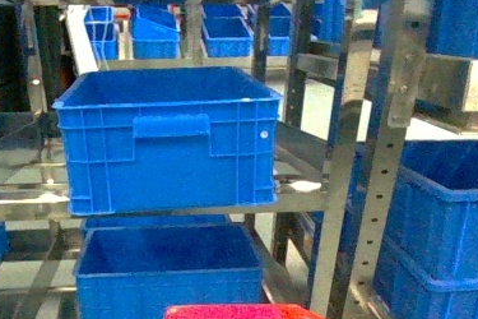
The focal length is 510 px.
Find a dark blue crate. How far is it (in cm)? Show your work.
Position in the image: (214, 277)
Endpoints: (76, 286), (261, 275)
Size in pixels = sqrt((261 - 76)^2 + (286 - 275)^2) = 185 px
Physical size: about 40.2 cm
Distance = focal length * physical size / size in pixels = 510 * 40.2 / 185 = 110.8 cm
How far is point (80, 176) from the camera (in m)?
0.742
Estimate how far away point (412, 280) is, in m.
1.016
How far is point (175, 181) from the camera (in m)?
0.754
